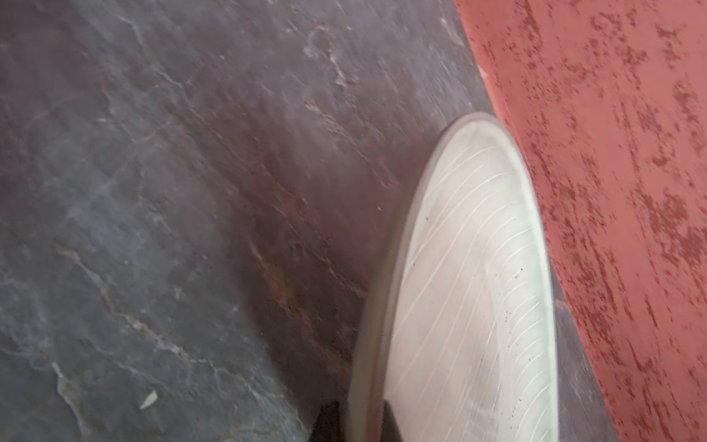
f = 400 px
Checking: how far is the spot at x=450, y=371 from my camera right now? It's 16.5 cm away.
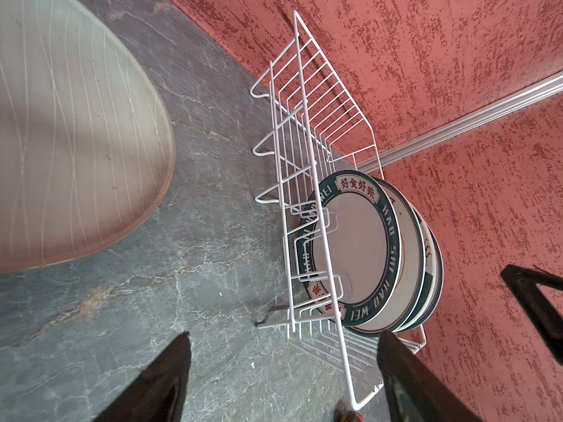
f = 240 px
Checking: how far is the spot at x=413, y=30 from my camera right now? It's 41.7 cm away.
